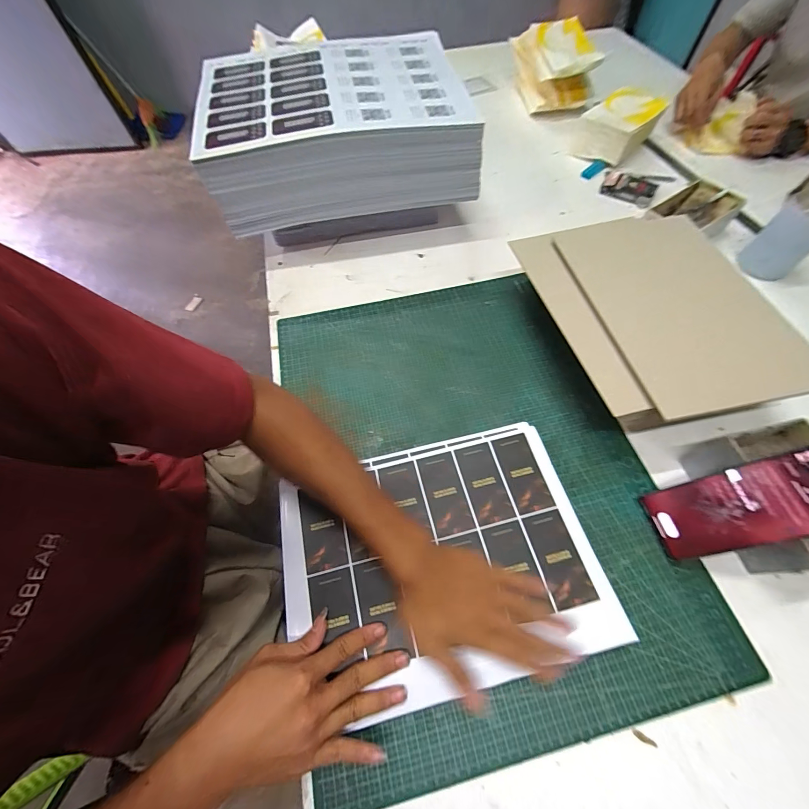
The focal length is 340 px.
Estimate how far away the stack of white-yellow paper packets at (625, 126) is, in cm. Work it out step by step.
Endpoints: (646, 91), (582, 158)
Actual span ~ 19.4 cm
Apparent span = sqrt((646 - 582)**2 + (158 - 91)**2) = 93 px
Distance = focal length * actual span / apparent span = 340 * 19.4 / 93 = 70.9 cm
